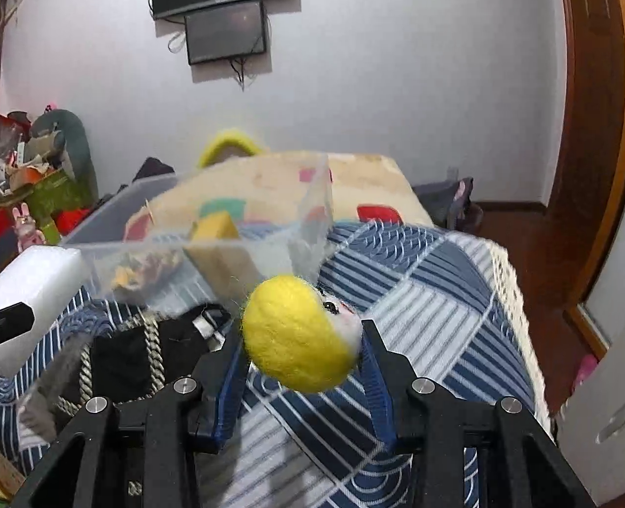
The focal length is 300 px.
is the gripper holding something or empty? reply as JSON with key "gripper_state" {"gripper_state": "holding something"}
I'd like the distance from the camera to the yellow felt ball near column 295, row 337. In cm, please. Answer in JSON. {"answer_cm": 9.8}
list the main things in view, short fuzzy ball, clear plastic bin, patterned cloth, black item with rope straps, wall-mounted screen
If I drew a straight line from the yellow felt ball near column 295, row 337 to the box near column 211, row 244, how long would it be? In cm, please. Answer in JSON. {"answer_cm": 11.4}
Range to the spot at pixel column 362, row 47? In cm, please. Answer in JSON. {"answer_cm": 126.8}
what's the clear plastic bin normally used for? storing things
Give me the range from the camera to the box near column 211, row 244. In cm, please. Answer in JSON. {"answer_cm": 18.9}
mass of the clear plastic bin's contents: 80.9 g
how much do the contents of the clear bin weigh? 80.9 g
